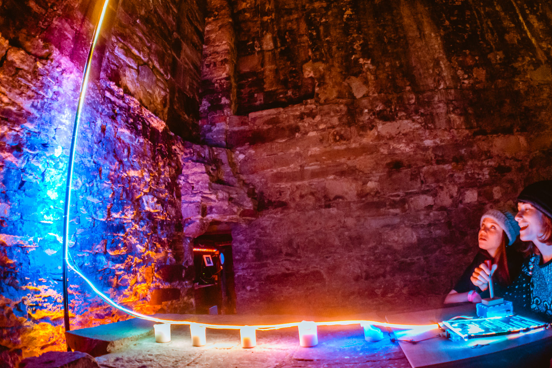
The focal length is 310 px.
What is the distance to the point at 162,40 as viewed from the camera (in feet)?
12.3

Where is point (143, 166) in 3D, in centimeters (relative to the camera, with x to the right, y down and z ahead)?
(-131, -19, 321)

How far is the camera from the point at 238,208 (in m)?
3.84

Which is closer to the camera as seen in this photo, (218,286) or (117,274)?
(117,274)

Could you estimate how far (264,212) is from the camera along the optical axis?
4.05m

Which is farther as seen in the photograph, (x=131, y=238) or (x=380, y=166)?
(x=380, y=166)

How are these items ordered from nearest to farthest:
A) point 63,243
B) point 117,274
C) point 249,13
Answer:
1. point 63,243
2. point 117,274
3. point 249,13

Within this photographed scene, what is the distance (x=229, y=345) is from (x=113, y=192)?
1613 mm

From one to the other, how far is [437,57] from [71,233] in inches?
178

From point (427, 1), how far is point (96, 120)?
457 centimetres

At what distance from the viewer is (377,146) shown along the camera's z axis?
3.93m

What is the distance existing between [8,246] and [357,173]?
10.8ft

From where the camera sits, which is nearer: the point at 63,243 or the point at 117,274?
the point at 63,243

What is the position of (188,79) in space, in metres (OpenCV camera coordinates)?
(-1.16, -1.41, 4.20)

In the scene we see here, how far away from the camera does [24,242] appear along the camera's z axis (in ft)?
6.81

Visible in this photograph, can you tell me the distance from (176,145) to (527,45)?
4.85m

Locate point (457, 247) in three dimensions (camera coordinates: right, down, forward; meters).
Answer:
(2.15, 0.74, 3.61)

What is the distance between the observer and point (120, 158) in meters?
2.94

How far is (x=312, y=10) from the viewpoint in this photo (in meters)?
4.48

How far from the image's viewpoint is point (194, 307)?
3.72m

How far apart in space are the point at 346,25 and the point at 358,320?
3.86 m

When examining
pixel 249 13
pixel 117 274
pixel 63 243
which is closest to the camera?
pixel 63 243

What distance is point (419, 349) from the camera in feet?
5.65
